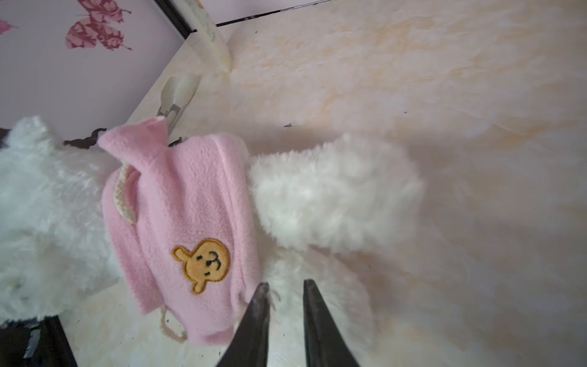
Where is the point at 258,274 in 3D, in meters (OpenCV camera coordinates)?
(-0.018, 0.063, 0.138)

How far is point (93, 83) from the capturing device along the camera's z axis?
1.850 feet

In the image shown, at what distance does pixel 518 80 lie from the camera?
0.210 meters

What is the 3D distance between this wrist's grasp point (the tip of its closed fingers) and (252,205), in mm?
64

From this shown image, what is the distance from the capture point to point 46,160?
0.469 feet

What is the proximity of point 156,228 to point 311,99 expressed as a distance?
0.266 metres

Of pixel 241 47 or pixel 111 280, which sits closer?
pixel 111 280

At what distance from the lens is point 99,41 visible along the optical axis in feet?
1.831

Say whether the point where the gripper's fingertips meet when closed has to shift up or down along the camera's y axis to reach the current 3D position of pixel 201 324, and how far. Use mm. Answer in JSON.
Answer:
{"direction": "down", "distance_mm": 50}

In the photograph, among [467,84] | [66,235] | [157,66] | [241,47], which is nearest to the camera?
[66,235]

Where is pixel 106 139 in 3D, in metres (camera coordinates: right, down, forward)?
(-0.114, -0.020, 0.131)

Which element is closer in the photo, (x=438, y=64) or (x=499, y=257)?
(x=499, y=257)

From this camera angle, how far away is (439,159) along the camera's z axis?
209 millimetres

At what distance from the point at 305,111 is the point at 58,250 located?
29.1 cm

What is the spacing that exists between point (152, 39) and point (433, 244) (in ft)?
2.808

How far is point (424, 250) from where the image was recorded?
183 mm

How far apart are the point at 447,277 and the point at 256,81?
392 millimetres

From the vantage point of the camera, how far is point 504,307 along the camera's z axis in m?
0.150

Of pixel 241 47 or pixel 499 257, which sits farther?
pixel 241 47

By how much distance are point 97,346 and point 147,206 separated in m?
0.309

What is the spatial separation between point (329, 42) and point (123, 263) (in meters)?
0.398

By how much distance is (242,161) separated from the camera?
141mm

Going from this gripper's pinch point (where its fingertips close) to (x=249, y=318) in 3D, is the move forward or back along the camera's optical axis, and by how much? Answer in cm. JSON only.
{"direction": "back", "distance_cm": 2.4}

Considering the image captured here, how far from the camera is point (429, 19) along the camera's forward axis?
0.959ft

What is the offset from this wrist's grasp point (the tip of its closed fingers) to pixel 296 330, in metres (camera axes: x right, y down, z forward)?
(0.012, 0.090, 0.104)

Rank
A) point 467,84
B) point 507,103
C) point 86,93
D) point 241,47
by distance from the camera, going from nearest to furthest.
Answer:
point 507,103
point 467,84
point 241,47
point 86,93

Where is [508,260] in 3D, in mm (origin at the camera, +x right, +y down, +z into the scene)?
(173, 63, 159)
